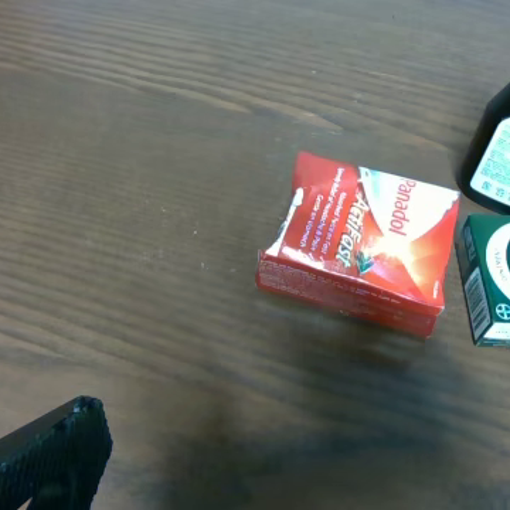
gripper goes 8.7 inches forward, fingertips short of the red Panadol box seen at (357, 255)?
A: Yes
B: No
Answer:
B
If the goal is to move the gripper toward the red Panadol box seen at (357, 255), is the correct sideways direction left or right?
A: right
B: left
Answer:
A
